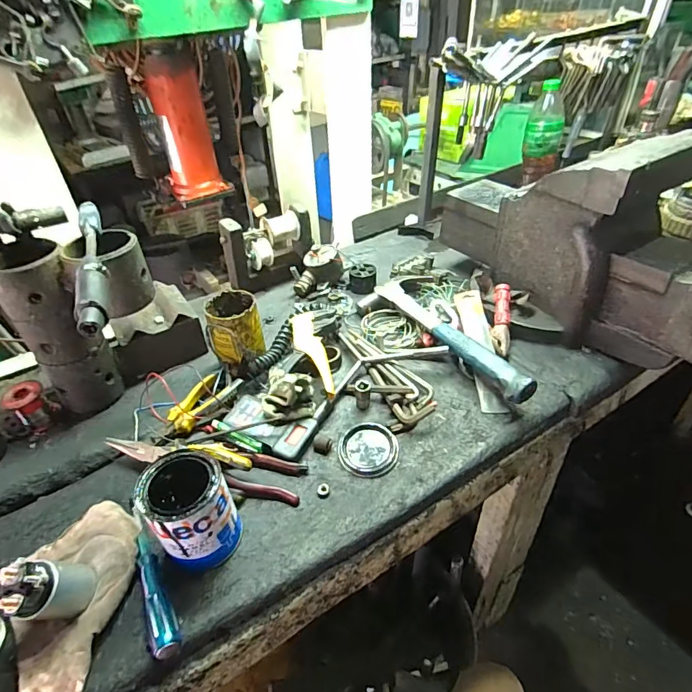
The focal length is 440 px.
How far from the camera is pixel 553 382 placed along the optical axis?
64.3 centimetres

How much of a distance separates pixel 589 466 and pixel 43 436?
4.566 ft

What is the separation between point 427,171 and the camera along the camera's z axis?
3.334ft

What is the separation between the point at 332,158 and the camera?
3.447 ft

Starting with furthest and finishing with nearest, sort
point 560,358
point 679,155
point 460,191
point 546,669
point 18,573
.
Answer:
1. point 546,669
2. point 460,191
3. point 560,358
4. point 679,155
5. point 18,573

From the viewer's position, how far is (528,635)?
1.206m

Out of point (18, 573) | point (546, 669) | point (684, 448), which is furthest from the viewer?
point (684, 448)

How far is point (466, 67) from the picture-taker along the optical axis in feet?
2.779

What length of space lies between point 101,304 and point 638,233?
2.218ft

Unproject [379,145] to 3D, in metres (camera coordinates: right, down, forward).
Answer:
(0.089, -0.545, 1.243)

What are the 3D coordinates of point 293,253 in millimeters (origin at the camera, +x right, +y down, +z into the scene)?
(-104, -178, 867)

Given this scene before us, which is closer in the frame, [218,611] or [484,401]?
[218,611]

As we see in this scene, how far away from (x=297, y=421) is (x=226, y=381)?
129mm

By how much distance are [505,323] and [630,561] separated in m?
1.069

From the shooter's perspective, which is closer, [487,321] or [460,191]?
[487,321]

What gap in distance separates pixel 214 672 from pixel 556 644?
114.3 cm

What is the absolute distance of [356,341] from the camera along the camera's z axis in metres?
0.714

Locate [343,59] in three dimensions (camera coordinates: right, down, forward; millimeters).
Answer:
(-7, -580, 934)

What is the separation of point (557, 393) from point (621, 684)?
92.4cm

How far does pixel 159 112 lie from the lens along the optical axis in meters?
0.892

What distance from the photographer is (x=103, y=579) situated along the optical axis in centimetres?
42.6

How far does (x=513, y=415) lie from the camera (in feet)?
1.964
